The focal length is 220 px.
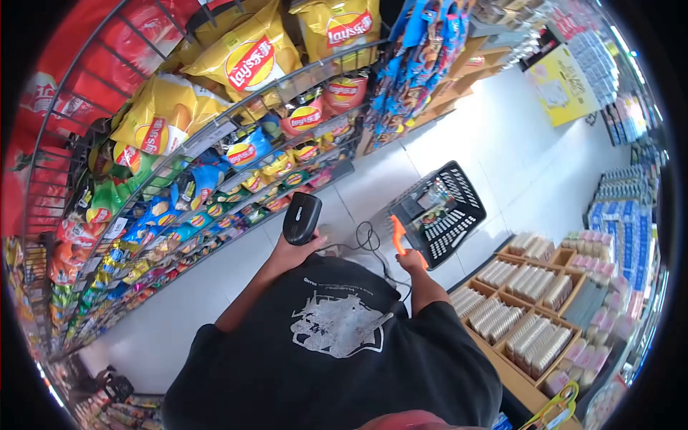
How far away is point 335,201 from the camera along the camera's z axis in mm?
1476

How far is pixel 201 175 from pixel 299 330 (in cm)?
44.3

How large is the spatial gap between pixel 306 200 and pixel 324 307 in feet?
0.643

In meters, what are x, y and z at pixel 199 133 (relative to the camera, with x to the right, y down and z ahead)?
(-0.217, -0.127, 0.283)

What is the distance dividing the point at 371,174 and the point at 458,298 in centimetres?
107.2

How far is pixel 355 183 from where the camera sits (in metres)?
1.467

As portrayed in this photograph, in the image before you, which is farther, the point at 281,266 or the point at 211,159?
the point at 211,159

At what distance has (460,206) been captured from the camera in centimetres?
128.6

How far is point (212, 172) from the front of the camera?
53.1 centimetres

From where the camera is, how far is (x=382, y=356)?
0.230 meters

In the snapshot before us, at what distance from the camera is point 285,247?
17.54 inches

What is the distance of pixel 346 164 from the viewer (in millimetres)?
1450

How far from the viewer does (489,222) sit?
152.7 centimetres

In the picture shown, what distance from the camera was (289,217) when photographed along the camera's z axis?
1.361 ft

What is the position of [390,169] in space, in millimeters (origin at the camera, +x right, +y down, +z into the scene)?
(380, -312, 1518)

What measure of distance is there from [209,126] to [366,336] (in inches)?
15.35

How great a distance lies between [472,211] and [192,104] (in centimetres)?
131.8

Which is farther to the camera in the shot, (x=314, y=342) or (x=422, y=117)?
(x=422, y=117)

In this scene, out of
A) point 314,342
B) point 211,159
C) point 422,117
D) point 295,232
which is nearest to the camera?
point 314,342

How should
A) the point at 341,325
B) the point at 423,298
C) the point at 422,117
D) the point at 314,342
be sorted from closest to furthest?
the point at 314,342 < the point at 341,325 < the point at 423,298 < the point at 422,117

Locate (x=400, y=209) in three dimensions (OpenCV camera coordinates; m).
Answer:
(0.424, -0.024, 1.428)

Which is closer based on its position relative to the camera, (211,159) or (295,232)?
(295,232)

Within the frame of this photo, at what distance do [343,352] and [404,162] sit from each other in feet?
4.932
